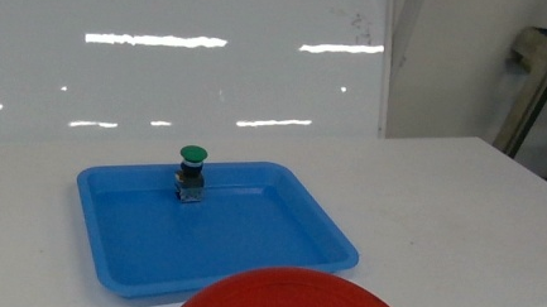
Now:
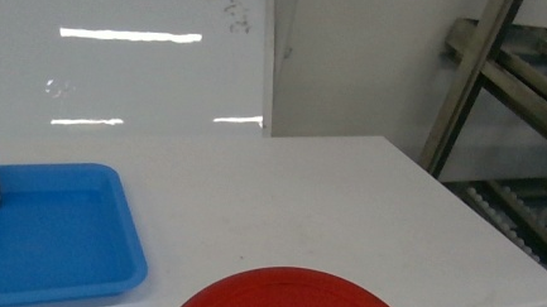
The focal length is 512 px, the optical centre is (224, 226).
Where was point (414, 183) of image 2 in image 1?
[521, 179]
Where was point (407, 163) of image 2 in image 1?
[508, 161]
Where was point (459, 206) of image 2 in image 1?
out of view
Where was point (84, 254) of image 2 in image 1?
[288, 239]
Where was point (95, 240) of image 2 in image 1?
[291, 228]
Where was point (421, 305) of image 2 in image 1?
out of view
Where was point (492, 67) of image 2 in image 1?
out of view
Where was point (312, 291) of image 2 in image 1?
on the gripper
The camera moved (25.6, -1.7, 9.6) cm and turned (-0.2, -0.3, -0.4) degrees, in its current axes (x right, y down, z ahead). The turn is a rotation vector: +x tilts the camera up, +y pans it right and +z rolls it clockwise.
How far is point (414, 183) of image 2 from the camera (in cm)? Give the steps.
Same point in image 1: (521, 179)
Lens distortion: small
Without the rotation = (521, 179) rotated by (0.2, 0.3, 0.4) degrees = (525, 179)
Disparity in x = 525 - 414 = 111 px
Pixels from centre = 525 - 224 = 301 px
Depth = (focal length · move right - pixels from centre · move ahead) / disparity = (512 · 25.6 - 301 · 9.6) / 111 = (13107.2 - 2889.6) / 111 = 10217.6 / 111 = 92.1 cm
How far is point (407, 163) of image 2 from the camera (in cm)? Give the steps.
Same point in image 1: (508, 161)
Lens distortion: small
Without the rotation = (508, 161) rotated by (0.2, 0.3, 0.4) degrees = (512, 161)
Disparity in x = 512 - 407 = 105 px
Pixels from centre = 512 - 224 = 288 px
Depth = (focal length · move right - pixels from centre · move ahead) / disparity = (512 · 25.6 - 288 · 9.6) / 105 = (13107.2 - 2764.8) / 105 = 10342.4 / 105 = 98.5 cm
